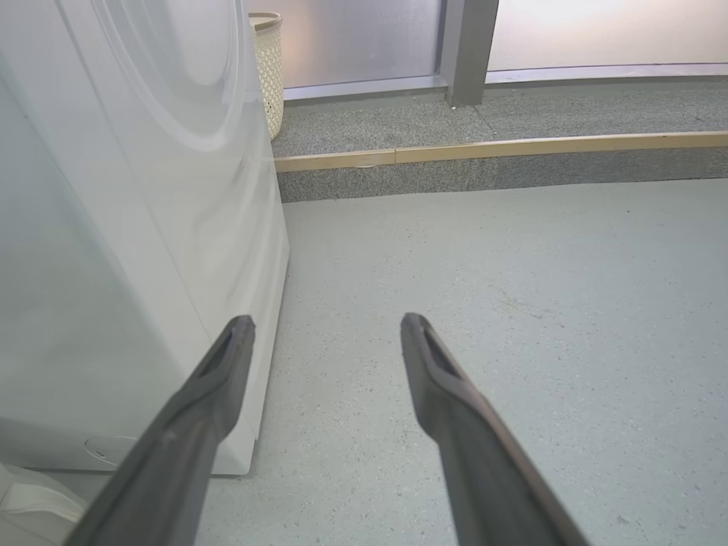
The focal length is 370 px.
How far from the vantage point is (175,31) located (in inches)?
10.40

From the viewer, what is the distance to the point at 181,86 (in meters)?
0.275

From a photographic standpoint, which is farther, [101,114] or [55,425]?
[55,425]

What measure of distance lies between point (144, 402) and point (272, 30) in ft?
2.409

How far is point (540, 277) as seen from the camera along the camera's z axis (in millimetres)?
715

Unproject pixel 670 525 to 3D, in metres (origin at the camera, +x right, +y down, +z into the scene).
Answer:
(0.331, 0.272, 0.418)

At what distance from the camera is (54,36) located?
0.153m

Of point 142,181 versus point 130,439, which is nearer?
point 142,181

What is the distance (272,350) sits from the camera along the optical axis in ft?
1.906

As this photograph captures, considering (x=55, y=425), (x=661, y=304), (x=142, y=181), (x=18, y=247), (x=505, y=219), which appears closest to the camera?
(x=18, y=247)

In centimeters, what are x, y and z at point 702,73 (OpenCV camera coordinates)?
(92.8, -54.6, 106.8)

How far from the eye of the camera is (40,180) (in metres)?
0.161

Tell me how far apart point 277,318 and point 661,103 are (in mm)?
1106

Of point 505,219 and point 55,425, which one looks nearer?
point 55,425

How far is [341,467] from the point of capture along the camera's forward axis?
46.6 cm

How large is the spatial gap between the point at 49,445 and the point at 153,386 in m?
0.198

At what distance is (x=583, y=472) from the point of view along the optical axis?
18.22 inches

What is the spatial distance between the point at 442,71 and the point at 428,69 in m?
0.045

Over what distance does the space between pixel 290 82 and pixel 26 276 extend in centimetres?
100.2

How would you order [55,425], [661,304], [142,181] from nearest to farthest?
[142,181], [55,425], [661,304]

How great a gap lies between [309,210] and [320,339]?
0.387 meters

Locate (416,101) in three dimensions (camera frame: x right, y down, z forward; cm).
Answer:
(13.9, -46.2, 102.5)

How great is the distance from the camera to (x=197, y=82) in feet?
0.994
